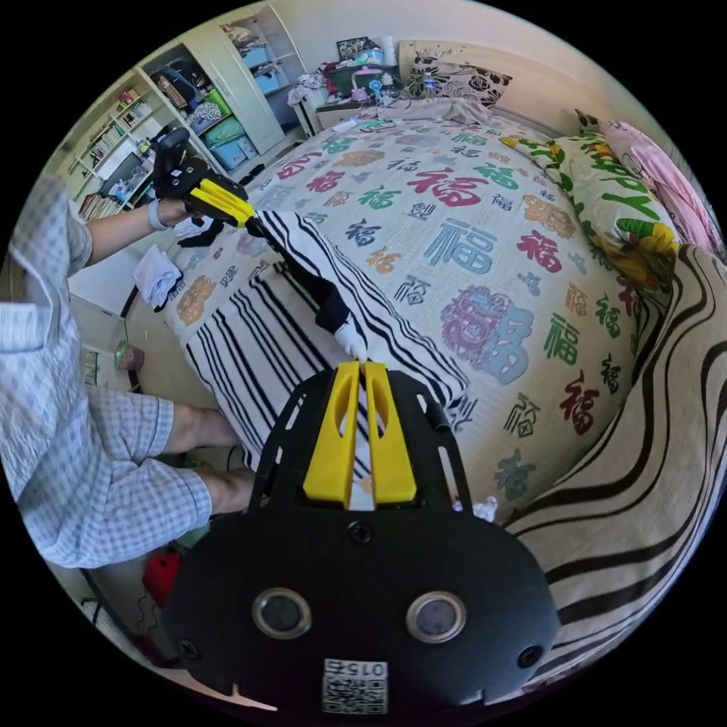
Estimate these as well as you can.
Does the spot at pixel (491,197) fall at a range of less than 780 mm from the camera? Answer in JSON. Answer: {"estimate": true}
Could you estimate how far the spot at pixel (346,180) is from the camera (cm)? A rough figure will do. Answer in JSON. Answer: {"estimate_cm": 44}
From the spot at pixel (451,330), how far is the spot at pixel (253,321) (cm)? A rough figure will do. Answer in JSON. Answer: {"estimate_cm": 37}
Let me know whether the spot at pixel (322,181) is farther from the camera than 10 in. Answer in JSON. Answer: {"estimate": true}
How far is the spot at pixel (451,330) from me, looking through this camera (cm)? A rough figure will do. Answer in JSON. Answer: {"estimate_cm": 31}
